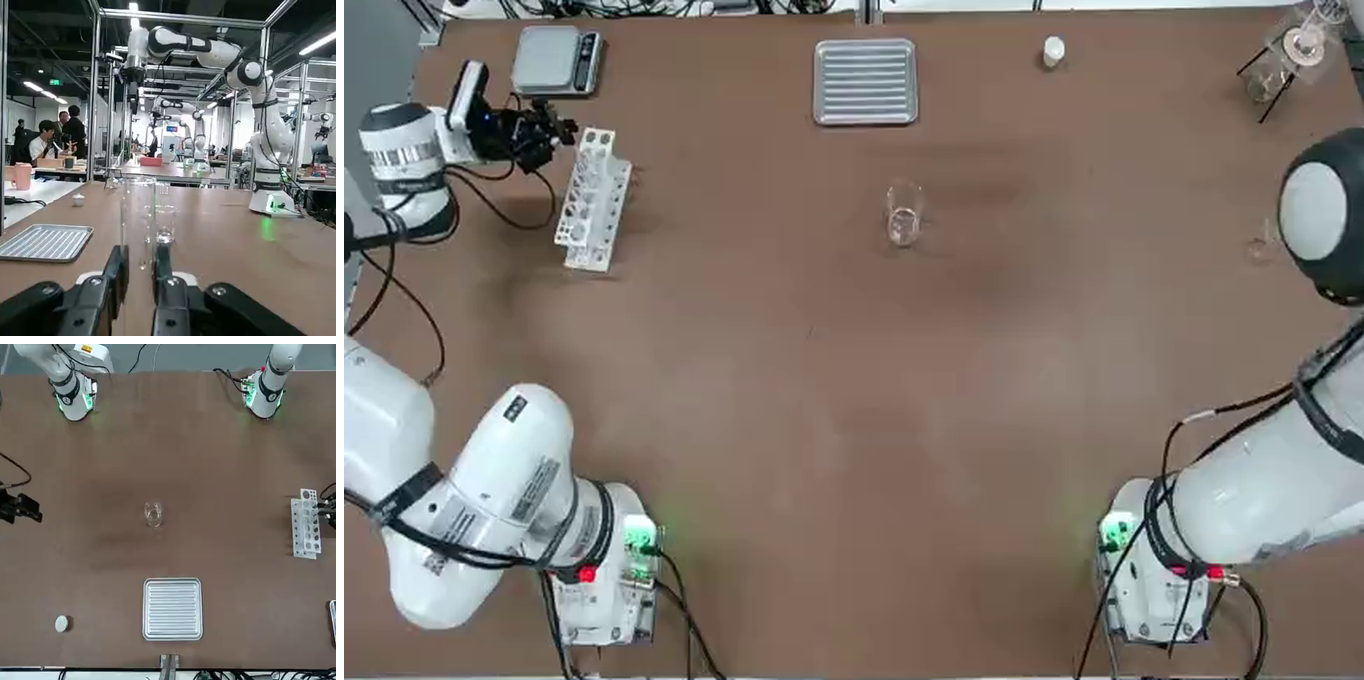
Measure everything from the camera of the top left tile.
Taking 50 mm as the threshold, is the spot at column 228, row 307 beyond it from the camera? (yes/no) Yes
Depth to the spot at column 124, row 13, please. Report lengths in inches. 71.8 in
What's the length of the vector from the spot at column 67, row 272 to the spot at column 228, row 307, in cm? 56.5 cm
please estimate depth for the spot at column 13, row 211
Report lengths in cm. 103.0 cm
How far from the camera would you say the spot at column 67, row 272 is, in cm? 57.3 cm
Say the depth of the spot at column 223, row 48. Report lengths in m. 1.139 m
